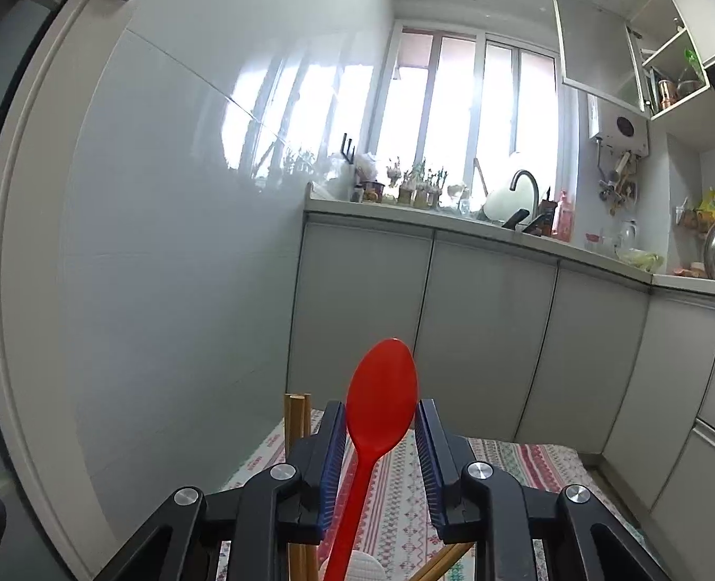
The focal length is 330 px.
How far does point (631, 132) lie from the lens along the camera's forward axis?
108.3 centimetres

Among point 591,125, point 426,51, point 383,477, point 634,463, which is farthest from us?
point 426,51

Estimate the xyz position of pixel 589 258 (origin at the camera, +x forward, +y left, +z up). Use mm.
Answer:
(838, -725, 123)

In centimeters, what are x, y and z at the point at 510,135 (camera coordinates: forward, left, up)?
(150.8, -80.9, 87.8)

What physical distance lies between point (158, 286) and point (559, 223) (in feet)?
5.42

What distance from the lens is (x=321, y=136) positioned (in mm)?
996

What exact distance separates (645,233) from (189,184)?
1.82m

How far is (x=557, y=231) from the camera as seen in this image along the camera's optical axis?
1.40 m

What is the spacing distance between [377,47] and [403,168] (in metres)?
0.71

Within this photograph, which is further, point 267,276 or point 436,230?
point 436,230

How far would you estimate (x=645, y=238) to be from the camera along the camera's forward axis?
1.12 meters

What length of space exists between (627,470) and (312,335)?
1.19 meters

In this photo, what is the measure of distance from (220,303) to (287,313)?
14.86 inches

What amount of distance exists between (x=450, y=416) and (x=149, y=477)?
0.88m

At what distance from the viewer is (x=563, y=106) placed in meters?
1.39

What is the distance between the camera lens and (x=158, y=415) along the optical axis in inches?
18.08

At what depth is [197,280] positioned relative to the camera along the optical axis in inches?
21.74

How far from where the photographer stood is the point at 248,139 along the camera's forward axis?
61.0 cm

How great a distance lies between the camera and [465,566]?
0.26 m

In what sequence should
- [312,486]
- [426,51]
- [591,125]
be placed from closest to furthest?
[312,486], [591,125], [426,51]

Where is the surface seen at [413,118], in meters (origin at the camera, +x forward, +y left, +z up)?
(1.613, -0.288, 0.958)

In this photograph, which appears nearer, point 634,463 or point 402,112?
point 634,463

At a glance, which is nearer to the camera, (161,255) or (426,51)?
(161,255)
